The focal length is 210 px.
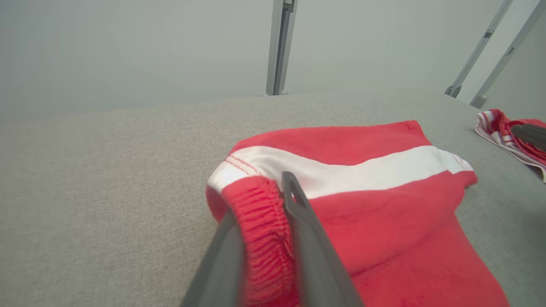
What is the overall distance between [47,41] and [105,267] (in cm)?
55.6

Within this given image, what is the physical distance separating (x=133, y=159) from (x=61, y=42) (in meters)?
0.448

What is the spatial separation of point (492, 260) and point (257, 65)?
63.3 centimetres

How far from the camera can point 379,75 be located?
2.727ft

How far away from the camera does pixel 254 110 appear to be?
32.2 cm

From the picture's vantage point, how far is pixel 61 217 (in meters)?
0.156

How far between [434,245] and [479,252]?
70 mm

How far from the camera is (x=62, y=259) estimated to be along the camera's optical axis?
134 millimetres

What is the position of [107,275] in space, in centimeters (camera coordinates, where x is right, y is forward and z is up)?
(-10.8, 13.1, -7.3)

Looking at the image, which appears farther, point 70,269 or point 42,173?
point 42,173

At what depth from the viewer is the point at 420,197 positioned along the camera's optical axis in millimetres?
155

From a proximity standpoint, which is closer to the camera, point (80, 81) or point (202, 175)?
point (202, 175)

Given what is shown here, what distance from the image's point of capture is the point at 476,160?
272mm

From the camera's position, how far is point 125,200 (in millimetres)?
173

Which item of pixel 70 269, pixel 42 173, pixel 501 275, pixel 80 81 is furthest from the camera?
pixel 80 81

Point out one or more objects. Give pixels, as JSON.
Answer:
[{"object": "ribbed waistband", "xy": [259, 238]}]

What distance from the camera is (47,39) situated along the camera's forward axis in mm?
403

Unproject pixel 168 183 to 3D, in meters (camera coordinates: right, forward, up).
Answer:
(-0.097, 0.191, -0.019)
